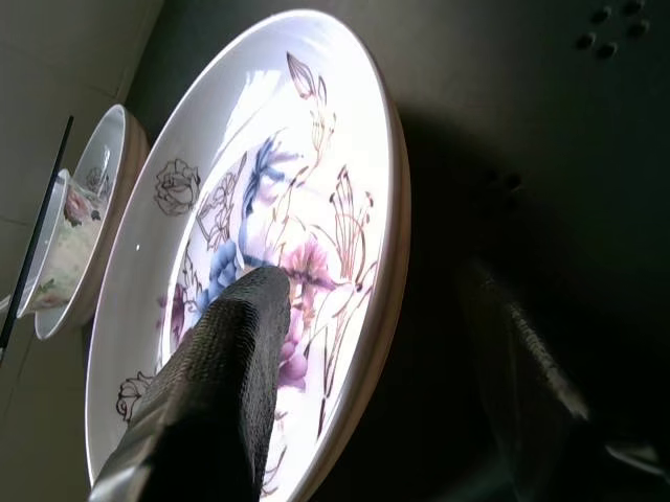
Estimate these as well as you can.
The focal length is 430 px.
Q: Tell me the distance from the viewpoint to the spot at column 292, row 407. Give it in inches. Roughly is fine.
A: Estimated at 5 in.
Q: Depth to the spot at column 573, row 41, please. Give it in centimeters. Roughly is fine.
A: It's roughly 11 cm from the lens.
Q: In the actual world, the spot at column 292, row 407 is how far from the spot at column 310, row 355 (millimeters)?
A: Best guess: 18 mm.
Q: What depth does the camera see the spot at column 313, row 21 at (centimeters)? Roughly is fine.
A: Roughly 15 cm.
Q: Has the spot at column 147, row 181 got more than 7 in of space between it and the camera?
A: yes
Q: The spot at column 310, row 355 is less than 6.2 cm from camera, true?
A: no
